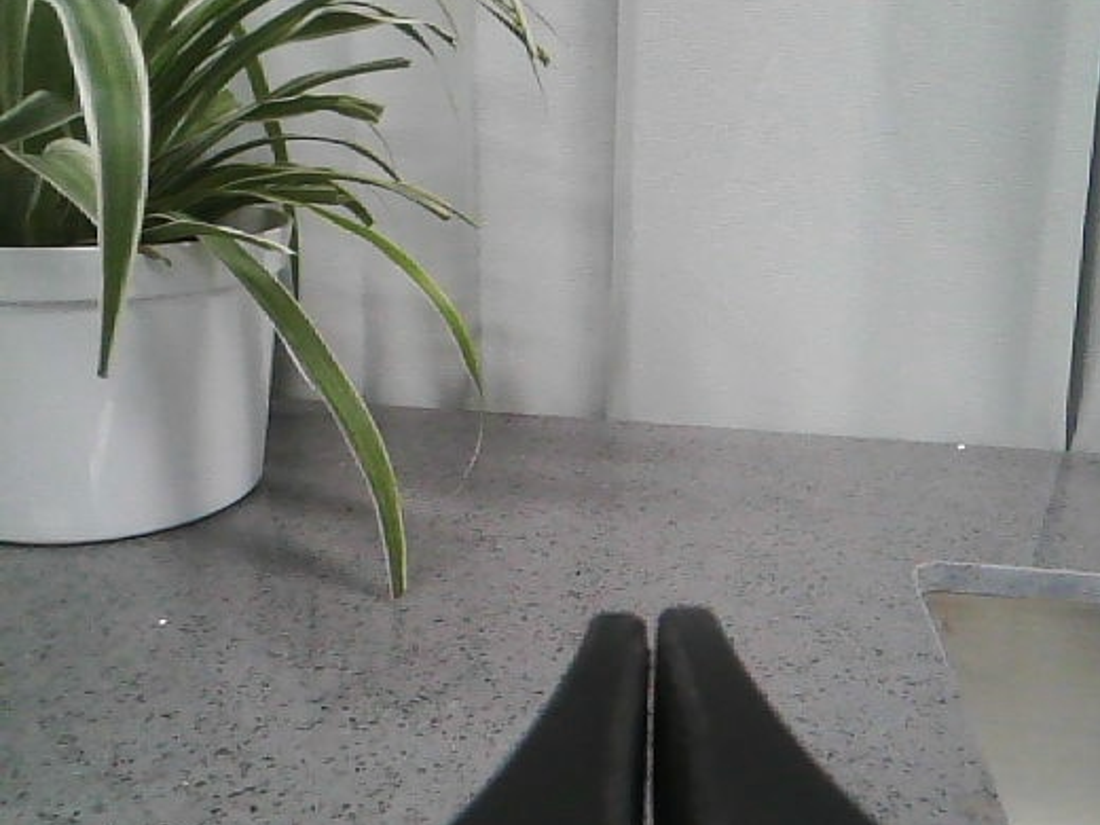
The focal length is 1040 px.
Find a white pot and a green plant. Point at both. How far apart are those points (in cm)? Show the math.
White pot: pixel (130, 390), depth ≈ 45.8 cm
Green plant: pixel (191, 83), depth ≈ 47.4 cm
Gap in the image plane ≈ 14.1 cm
Depth gap = 47.4 − 45.8 = 1.6 cm
Total distance = √(gap in the image plane² + depth gap²) = √(14.1² + 1.6²) = 14.2 cm
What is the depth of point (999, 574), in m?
0.49
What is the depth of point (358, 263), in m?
0.66
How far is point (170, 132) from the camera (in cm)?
47.3
